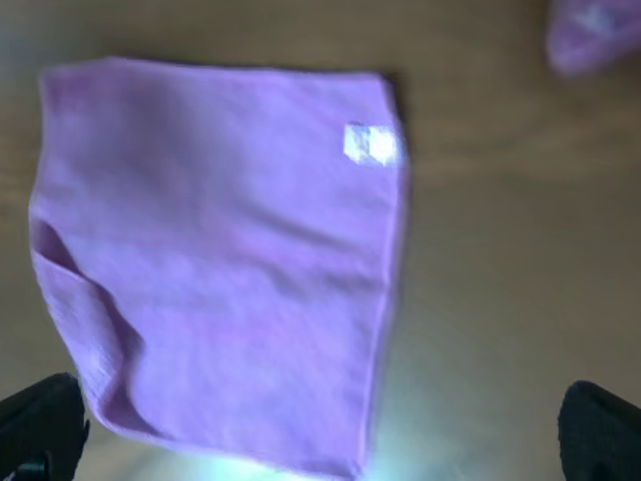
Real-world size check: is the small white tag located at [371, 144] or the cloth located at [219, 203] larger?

the cloth

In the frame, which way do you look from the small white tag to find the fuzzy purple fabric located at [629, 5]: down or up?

up

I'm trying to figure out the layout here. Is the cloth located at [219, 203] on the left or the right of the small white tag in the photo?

left

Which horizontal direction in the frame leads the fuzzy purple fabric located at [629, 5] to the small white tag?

left

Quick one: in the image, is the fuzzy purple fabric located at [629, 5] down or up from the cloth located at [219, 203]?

up

